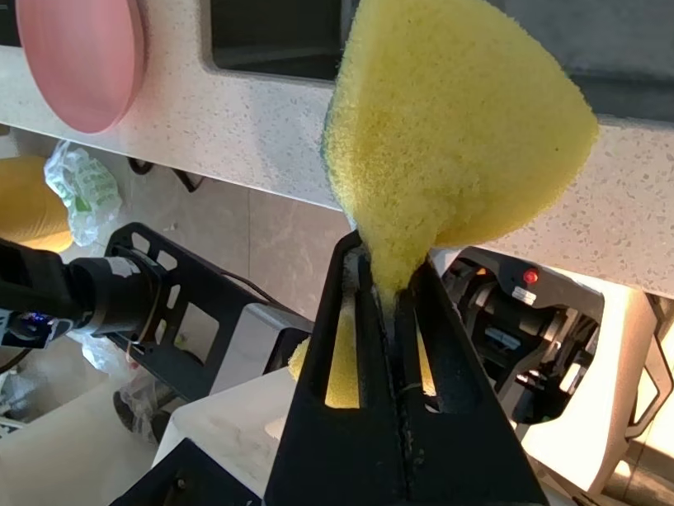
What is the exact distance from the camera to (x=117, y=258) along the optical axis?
1.974 ft

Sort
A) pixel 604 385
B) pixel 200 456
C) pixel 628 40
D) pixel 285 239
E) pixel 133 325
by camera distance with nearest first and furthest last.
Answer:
pixel 200 456 → pixel 628 40 → pixel 133 325 → pixel 604 385 → pixel 285 239

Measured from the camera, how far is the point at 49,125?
0.645 metres

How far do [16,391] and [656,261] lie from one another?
360.6 cm

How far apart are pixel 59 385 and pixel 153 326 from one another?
2639 millimetres

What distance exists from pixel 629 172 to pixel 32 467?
1.853 m

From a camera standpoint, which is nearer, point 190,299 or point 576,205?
point 576,205

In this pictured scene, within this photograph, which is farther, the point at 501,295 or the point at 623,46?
the point at 501,295

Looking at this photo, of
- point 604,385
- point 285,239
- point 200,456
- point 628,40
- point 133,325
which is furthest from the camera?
point 285,239

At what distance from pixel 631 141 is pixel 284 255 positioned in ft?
4.483

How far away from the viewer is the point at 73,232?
2.019m

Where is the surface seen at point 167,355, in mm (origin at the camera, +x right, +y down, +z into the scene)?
(-199, 120, 614)

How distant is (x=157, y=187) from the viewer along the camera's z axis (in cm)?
192.2

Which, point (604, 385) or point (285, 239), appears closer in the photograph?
point (604, 385)

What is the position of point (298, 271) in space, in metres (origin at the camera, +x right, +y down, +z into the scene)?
(-0.122, 0.057, 1.641)

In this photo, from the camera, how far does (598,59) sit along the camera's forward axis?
1.475 feet

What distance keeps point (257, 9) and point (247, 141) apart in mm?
159

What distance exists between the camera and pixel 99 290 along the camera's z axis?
21.64 inches

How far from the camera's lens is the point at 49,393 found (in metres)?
2.903

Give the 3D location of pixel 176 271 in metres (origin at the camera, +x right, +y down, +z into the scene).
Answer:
(-0.187, 0.022, 0.614)

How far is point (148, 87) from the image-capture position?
545 mm

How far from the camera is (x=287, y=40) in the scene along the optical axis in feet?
1.924

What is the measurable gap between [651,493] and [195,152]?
124.9 cm
